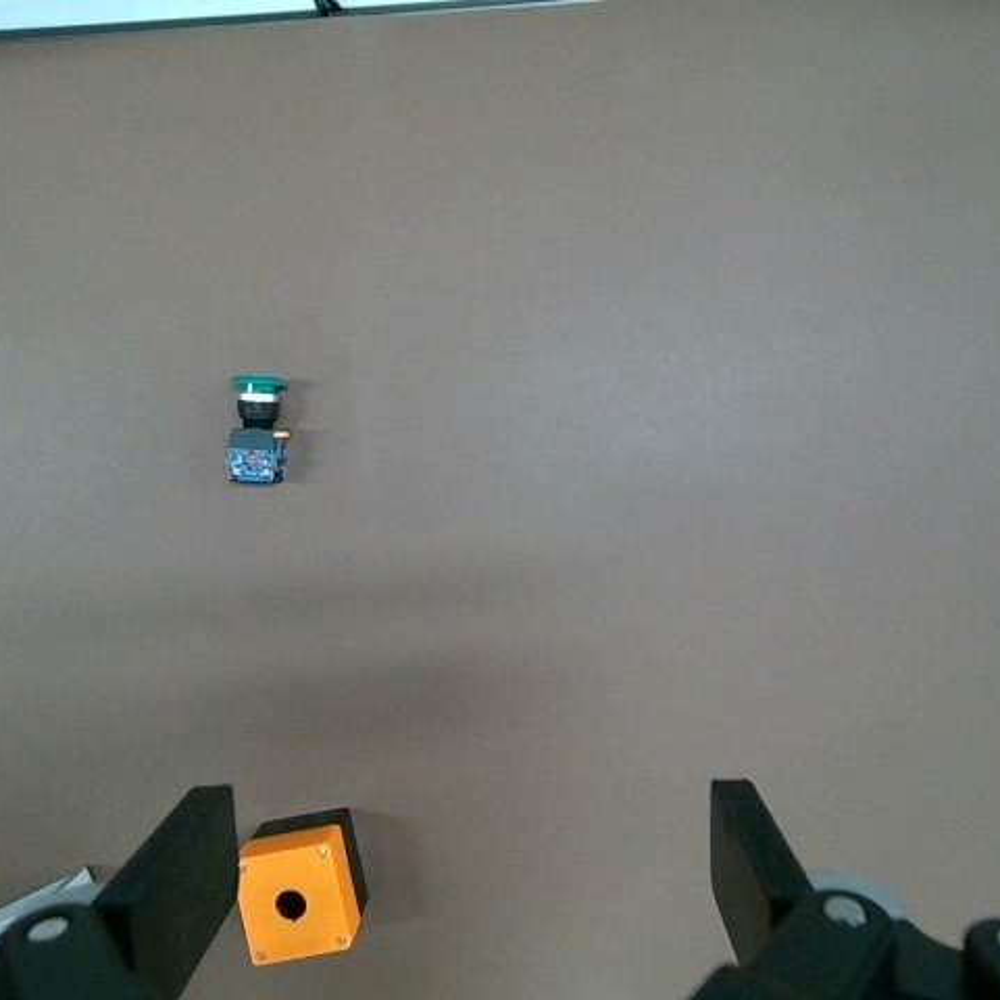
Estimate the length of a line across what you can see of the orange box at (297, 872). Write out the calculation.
True size ≈ 9.6 cm
Endpoints: (287, 820), (314, 955)
Size in the image = √((314 − 287)² + (955 − 820)²) = 138 px
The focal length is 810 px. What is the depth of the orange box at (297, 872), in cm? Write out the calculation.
Depth = focal length × true size / size in the image = 810 × 9.6 / 138 = 56.3 cm
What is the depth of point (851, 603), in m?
0.61
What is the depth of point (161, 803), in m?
0.63
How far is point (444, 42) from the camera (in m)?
0.60
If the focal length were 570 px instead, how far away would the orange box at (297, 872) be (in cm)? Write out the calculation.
Depth = focal length × true size / size in the image = 570 × 9.6 / 138 = 39.7 cm
